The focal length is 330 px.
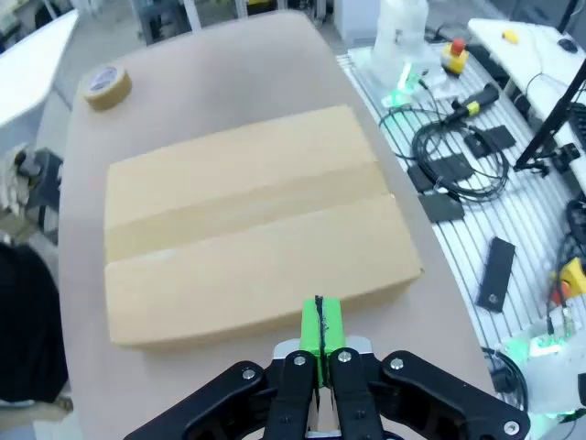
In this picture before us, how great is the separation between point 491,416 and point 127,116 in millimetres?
708

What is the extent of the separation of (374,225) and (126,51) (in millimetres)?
2705

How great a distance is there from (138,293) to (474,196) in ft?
2.087

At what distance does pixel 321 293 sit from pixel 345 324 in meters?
0.111

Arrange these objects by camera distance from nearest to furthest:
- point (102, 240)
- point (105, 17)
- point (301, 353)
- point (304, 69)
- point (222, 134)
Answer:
point (301, 353)
point (222, 134)
point (102, 240)
point (304, 69)
point (105, 17)

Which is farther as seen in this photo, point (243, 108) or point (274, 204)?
point (243, 108)

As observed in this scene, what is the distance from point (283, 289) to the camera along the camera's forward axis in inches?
13.31

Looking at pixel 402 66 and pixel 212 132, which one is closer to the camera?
pixel 212 132

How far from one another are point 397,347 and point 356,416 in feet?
1.198

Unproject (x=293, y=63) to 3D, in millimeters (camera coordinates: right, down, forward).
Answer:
(5, -328, 629)

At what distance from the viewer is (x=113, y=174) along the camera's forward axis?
406 mm

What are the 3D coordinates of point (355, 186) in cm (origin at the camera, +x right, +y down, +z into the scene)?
(7.6, -4.3, 38.0)

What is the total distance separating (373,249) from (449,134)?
0.523m

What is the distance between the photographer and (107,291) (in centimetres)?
34.1

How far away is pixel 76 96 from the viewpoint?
64.4cm

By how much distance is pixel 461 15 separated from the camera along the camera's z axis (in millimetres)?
2290

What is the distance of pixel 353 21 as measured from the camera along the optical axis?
6.156ft

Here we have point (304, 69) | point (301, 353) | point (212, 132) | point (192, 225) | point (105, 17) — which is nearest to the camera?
point (301, 353)

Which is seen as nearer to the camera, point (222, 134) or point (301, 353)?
point (301, 353)

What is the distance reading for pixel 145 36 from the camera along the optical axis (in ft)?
6.321

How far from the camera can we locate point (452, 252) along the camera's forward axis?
60.4 cm

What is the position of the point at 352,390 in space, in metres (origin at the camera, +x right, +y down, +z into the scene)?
(0.018, 0.049, 0.089)

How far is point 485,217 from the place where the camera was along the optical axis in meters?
0.625
